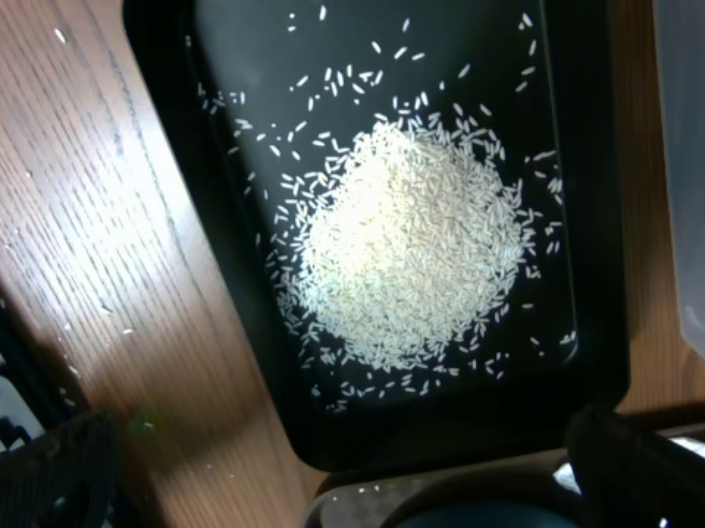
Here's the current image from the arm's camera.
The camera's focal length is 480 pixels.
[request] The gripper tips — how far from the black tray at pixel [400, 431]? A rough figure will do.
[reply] 9 in
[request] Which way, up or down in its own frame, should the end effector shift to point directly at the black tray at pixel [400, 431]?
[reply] down
